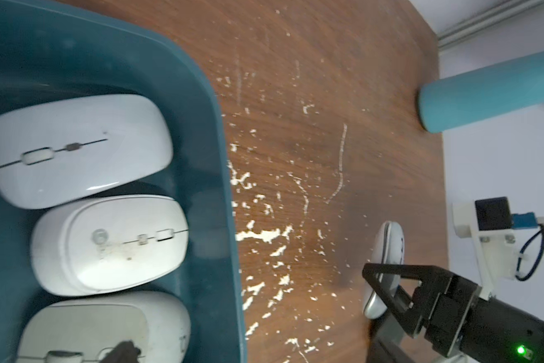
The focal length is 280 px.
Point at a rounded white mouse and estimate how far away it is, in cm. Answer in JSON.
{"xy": [105, 245], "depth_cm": 16.9}
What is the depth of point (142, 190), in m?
0.214
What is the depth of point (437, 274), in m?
0.253
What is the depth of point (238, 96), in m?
0.285
